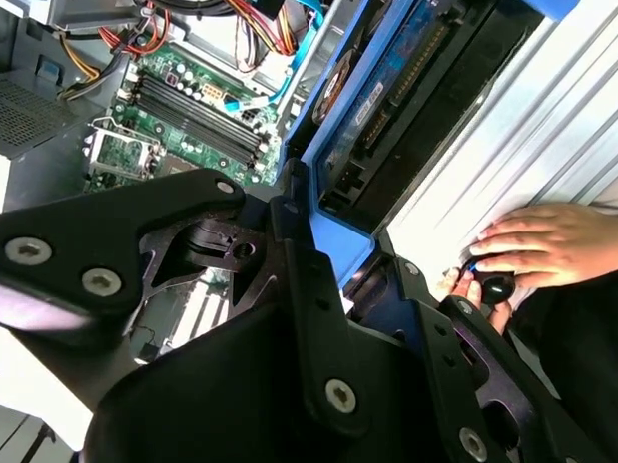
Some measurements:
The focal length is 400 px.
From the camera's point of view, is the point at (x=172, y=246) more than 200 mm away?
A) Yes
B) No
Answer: B
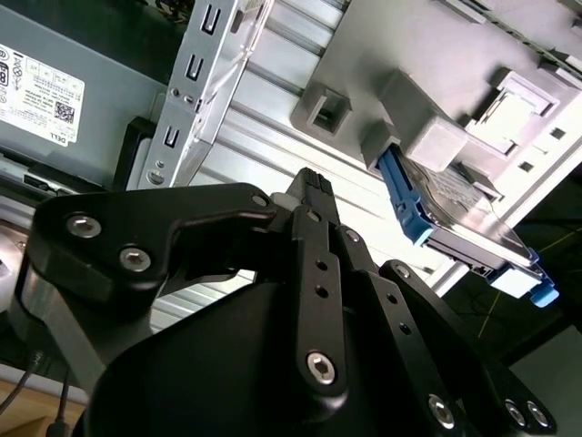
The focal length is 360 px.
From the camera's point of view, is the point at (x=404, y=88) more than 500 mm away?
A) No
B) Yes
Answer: A
